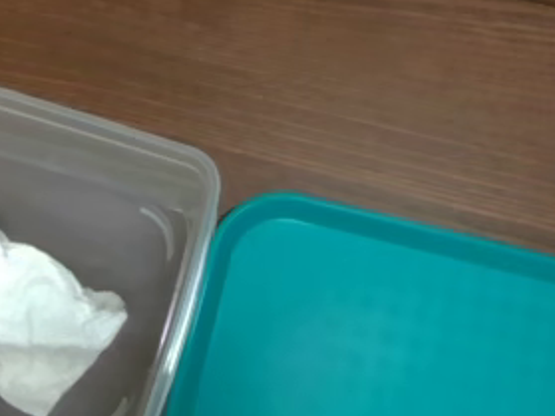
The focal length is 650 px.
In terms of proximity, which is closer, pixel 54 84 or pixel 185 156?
pixel 185 156

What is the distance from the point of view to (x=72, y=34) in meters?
0.44

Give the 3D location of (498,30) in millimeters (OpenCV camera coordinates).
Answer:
(153, -124, 484)

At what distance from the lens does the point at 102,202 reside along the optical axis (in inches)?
16.34

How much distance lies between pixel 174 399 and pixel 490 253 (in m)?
0.22

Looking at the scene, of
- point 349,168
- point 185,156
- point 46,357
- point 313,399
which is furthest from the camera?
point 349,168

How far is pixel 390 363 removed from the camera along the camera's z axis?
1.370 ft

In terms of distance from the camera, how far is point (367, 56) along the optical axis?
46.7 cm

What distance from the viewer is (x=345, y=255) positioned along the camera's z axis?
429 millimetres

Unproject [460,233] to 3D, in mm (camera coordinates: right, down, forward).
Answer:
(115, 17, 430)

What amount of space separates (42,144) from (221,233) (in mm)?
125

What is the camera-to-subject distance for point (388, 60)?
0.47m

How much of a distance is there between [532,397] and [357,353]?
114 millimetres

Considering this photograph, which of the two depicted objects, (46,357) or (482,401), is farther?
(482,401)

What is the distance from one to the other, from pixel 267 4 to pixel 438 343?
258mm

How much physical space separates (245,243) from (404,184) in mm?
116

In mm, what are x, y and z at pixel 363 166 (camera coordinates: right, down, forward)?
(56, -27, 449)

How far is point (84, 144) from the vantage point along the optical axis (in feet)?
1.17

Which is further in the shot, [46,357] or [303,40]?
[303,40]

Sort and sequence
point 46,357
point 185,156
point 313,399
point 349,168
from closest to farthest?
point 185,156
point 46,357
point 313,399
point 349,168

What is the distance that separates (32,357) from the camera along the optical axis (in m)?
0.37

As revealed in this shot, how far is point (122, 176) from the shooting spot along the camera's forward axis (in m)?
0.41

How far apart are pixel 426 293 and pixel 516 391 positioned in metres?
0.08
